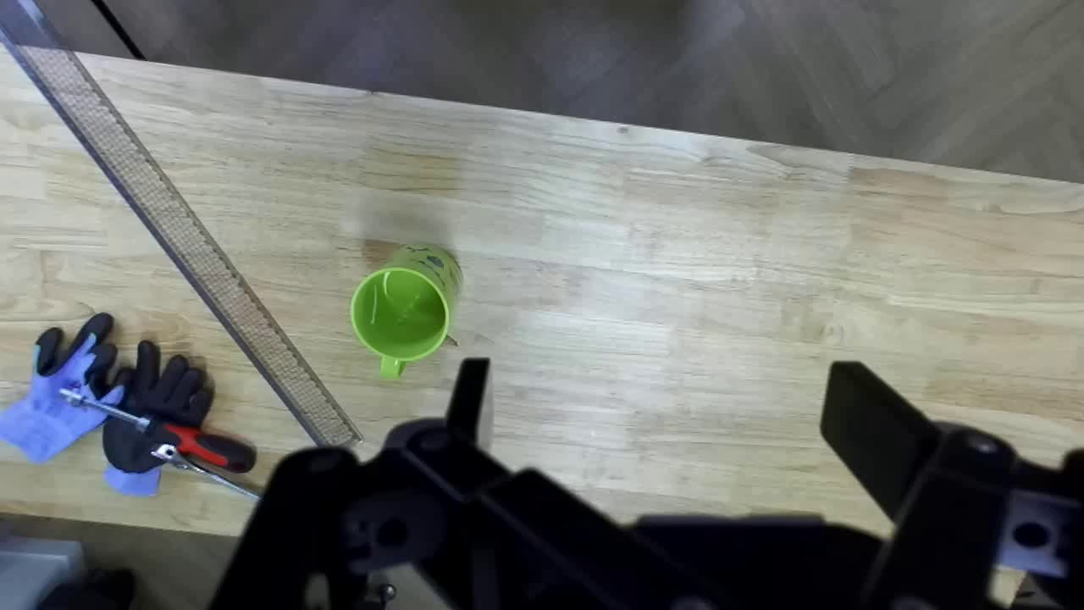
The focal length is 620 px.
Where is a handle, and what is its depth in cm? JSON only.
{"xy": [223, 451], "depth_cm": 66.9}
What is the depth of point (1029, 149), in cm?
135.8
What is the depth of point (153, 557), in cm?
167.6
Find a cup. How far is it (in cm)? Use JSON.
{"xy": [404, 299], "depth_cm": 62.3}
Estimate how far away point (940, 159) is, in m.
1.37
